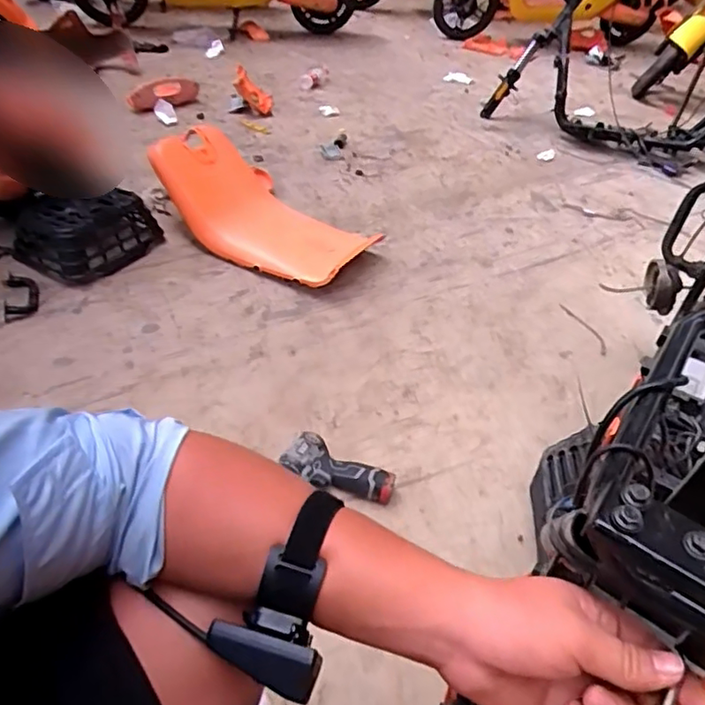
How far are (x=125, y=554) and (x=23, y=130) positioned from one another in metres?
1.459

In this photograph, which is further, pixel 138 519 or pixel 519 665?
pixel 138 519

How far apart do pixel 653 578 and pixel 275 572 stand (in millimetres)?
213

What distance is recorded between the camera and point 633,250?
1963mm

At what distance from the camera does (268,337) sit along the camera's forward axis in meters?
1.396

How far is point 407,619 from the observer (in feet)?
1.138

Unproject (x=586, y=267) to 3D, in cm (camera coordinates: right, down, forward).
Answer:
(74.7, -27.3, 184.4)

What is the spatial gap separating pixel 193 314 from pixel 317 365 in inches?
14.28

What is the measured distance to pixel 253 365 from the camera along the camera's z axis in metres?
1.297

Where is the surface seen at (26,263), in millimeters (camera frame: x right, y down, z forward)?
(-862, -235, 1529)

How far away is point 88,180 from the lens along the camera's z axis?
1684 millimetres

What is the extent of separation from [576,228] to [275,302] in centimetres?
117.9

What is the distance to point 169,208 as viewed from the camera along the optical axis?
1.779 metres

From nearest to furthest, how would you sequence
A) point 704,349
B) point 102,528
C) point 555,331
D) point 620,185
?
1. point 102,528
2. point 704,349
3. point 555,331
4. point 620,185

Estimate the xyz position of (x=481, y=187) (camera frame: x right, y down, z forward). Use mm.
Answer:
(517, -658, 2300)

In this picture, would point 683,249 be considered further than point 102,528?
Yes

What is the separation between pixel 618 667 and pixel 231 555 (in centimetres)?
22.9

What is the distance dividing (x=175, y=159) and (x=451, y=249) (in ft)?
2.810

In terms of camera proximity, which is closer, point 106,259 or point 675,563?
point 675,563

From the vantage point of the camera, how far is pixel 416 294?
1622 mm

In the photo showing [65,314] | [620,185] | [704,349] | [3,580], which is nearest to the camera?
[3,580]

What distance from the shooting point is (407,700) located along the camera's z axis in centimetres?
86.2

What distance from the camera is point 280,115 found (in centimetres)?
259.4
